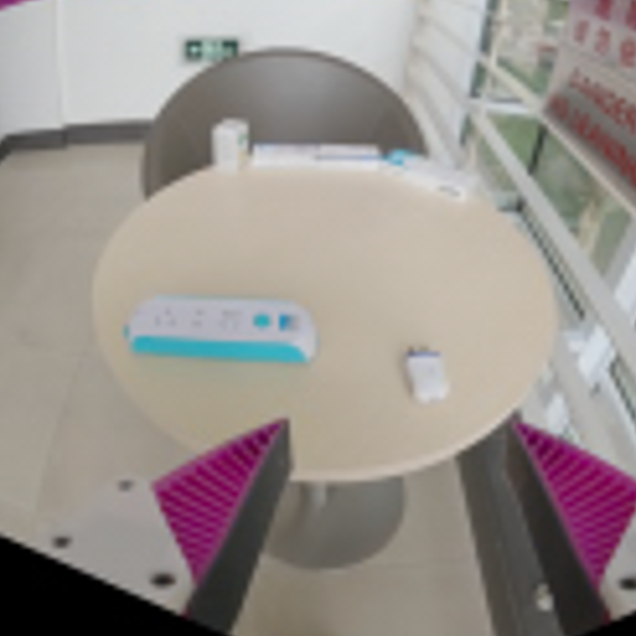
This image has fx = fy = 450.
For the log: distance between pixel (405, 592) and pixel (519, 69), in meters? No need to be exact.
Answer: 2.77m
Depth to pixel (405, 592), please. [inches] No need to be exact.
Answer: 37in
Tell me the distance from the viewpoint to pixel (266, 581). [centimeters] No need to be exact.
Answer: 97cm
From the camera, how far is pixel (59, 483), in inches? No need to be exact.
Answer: 42in
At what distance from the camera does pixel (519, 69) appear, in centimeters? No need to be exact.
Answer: 228cm
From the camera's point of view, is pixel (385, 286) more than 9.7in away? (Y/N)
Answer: Y
